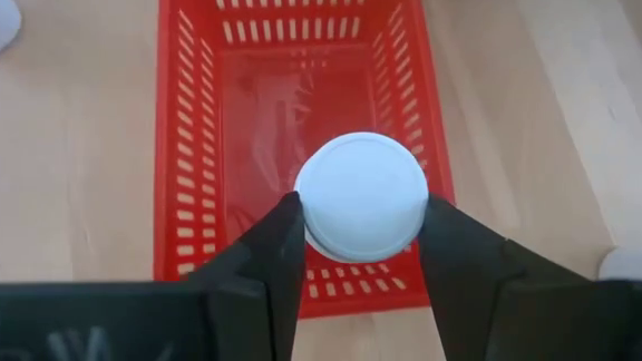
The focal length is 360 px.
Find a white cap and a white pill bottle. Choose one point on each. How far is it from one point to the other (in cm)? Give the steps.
White cap: at (320, 228), depth ≈ 9.6 cm
White pill bottle: at (360, 196), depth ≈ 9.6 cm
Gap in the image plane ≈ 1.4 cm
Depth gap = 9.6 − 9.6 = 0.0 cm
Total distance = √(gap in the image plane² + depth gap²) = √(1.4² + 0.0²) = 1.4 cm
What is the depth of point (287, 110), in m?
0.203
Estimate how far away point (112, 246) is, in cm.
18.1
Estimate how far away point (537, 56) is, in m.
0.222
